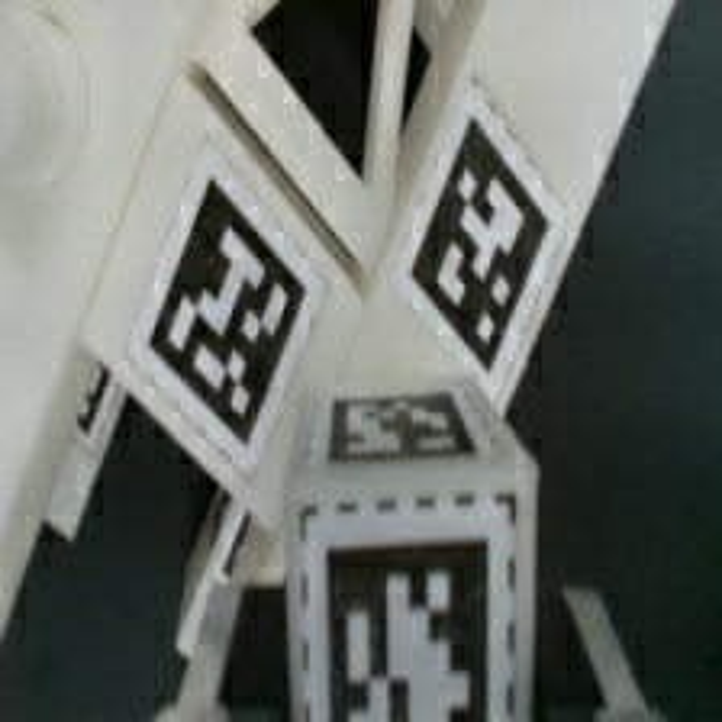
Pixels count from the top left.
* **proximity winner the point at (75, 285) vs the point at (533, 449):** point at (75, 285)
* **the point at (201, 356) depth value (cm):** 9.5
* **point-to-point distance the point at (659, 69)–the point at (75, 285) (cm):** 20.6
* **closer: the point at (659, 69) or the point at (11, 304):** point at (11, 304)
* **3D distance between the point at (175, 288) and the point at (533, 449) (cm):** 16.2
